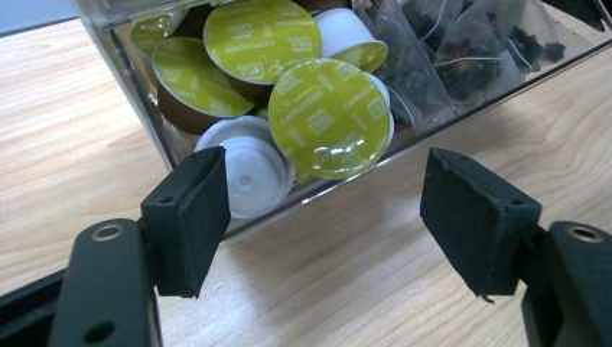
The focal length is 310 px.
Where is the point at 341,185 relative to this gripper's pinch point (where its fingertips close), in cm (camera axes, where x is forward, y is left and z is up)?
(10.5, -1.5, -0.1)

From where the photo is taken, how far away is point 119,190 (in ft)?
0.719

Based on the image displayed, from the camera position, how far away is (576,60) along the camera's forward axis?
6.88 inches

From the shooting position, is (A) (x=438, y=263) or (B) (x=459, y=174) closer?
(B) (x=459, y=174)

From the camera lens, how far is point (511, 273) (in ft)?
0.250

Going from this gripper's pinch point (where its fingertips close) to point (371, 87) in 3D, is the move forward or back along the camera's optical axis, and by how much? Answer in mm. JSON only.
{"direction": "forward", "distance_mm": 24}

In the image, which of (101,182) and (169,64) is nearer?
(169,64)

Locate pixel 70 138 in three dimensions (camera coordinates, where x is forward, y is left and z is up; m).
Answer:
(0.247, 0.188, 0.028)

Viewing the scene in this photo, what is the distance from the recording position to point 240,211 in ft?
0.458

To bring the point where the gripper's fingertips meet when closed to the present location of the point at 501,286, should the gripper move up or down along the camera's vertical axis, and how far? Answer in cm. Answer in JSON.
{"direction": "down", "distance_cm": 2.1}

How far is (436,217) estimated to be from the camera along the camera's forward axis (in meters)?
0.101

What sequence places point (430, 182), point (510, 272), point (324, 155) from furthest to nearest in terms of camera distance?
point (324, 155) → point (430, 182) → point (510, 272)

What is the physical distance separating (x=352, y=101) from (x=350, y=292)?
0.356ft

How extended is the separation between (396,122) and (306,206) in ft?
0.258

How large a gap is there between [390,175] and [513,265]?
0.494 ft

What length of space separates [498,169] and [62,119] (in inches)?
13.68

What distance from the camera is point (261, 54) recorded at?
5.40 inches

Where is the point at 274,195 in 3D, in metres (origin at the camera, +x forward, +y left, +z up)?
(0.140, 0.014, -0.010)

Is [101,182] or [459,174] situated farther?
[101,182]

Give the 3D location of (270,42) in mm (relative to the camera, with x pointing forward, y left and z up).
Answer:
(140, 16, 59)

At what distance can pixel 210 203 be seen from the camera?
0.089m

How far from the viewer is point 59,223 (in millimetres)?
205

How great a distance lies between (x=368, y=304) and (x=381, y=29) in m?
0.160

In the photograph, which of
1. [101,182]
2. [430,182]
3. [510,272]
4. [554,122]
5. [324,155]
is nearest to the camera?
[510,272]

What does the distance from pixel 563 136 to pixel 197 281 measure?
0.950 ft

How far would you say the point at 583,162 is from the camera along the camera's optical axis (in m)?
0.230

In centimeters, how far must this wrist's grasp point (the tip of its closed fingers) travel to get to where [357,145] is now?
2.8
